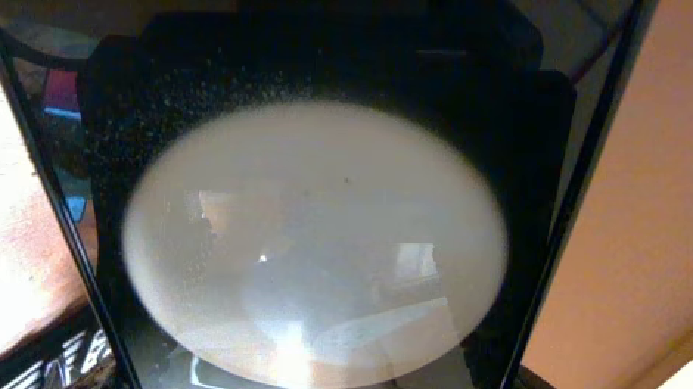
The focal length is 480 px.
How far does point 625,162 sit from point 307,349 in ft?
2.90

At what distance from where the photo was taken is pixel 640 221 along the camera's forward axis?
0.84m

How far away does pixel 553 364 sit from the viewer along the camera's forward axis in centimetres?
95.0

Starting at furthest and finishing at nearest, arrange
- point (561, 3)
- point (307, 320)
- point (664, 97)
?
point (664, 97)
point (307, 320)
point (561, 3)

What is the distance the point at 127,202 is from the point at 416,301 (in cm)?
4.5

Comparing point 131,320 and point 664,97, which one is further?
point 664,97

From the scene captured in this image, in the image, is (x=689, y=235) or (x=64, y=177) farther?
(x=689, y=235)

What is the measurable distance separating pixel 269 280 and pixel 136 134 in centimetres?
2.8

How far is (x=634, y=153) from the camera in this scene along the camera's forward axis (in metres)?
0.81

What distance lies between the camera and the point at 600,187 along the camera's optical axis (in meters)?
0.84

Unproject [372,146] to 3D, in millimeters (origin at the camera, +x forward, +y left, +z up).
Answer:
(62, -3, 6)

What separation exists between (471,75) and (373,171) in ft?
0.05

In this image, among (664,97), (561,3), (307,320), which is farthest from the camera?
(664,97)

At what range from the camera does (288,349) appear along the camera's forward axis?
7.9 cm

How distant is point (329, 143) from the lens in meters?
0.06

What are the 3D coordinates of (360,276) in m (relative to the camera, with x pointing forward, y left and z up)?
(0.071, -0.002, -0.012)

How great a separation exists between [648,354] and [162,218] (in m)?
1.06

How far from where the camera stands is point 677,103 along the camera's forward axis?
0.78 metres

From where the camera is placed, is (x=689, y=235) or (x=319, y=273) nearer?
(x=319, y=273)

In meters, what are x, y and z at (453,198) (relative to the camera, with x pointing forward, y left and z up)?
(0.065, -0.014, -0.001)

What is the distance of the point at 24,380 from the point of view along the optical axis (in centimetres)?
37.2

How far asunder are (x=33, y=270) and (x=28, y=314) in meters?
0.06

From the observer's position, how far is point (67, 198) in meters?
0.06
